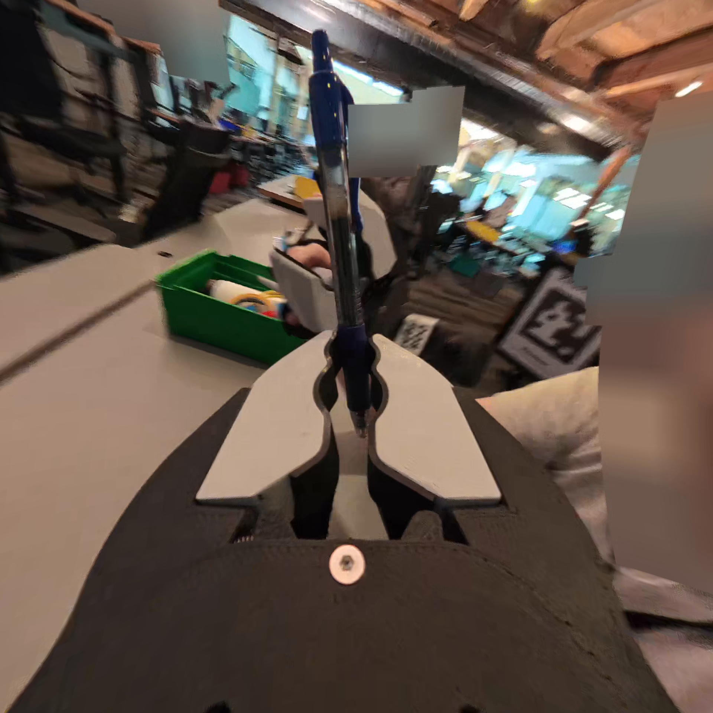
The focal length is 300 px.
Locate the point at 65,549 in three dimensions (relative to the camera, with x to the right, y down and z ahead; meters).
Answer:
(-0.256, 0.169, 0.263)

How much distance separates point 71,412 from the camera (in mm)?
362

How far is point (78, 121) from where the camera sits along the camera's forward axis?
8.366ft

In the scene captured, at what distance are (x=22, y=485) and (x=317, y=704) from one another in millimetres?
413

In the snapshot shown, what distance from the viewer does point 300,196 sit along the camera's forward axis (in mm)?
1864

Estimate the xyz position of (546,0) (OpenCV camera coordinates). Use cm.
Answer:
(245.6, -461.2, 387.6)

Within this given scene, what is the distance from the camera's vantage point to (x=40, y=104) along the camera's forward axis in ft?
6.377

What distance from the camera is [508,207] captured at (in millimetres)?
4797

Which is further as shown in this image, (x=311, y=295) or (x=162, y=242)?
(x=162, y=242)

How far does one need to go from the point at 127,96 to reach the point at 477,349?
7077mm

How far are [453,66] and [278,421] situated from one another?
6865 millimetres

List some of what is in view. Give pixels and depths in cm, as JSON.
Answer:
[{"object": "green bin", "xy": [216, 316], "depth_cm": 49.8}, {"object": "black-and-white marker board", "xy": [555, 324], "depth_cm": 78.4}, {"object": "blue pen", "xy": [336, 216], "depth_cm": 10.3}, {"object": "grey table", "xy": [85, 386], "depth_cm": 39.4}]

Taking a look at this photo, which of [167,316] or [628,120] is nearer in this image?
[167,316]

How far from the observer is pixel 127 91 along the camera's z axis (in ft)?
15.469

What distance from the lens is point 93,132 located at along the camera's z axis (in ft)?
7.342

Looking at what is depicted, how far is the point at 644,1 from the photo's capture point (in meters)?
2.777

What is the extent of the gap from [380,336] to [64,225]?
120.6cm

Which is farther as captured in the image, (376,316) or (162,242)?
(162,242)
